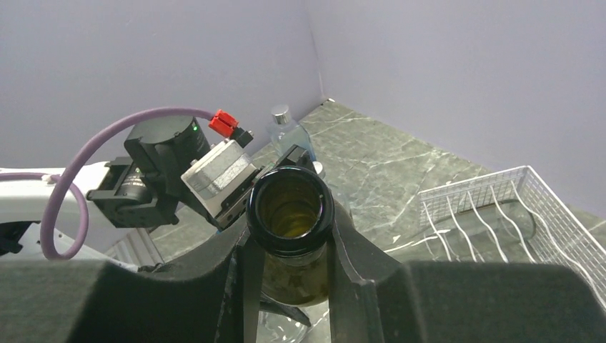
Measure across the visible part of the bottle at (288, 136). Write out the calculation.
Physical size ~ 6.7 cm
Edge pixels: (273, 147), (303, 127)
Apparent size = sqrt((303 - 273)**2 + (147 - 127)**2) = 36 px
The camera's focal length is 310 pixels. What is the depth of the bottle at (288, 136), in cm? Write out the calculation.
Depth = focal length * physical size / apparent size = 310 * 6.7 / 36 = 57.7 cm
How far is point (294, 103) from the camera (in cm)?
104.2
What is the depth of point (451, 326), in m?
0.029
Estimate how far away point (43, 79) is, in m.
0.591
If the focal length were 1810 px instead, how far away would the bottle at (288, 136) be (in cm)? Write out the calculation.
Depth = focal length * physical size / apparent size = 1810 * 6.7 / 36 = 336.9 cm
